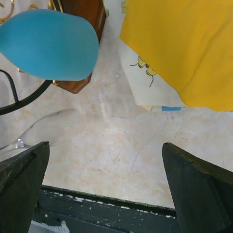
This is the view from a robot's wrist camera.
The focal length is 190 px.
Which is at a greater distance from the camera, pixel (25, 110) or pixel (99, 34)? pixel (25, 110)
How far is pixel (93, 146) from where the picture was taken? 424mm
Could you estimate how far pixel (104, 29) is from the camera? 357mm
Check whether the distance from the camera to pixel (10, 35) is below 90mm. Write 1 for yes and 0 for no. 0
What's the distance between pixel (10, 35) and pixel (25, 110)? 365mm
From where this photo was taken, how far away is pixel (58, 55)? 199mm
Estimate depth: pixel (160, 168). 363mm
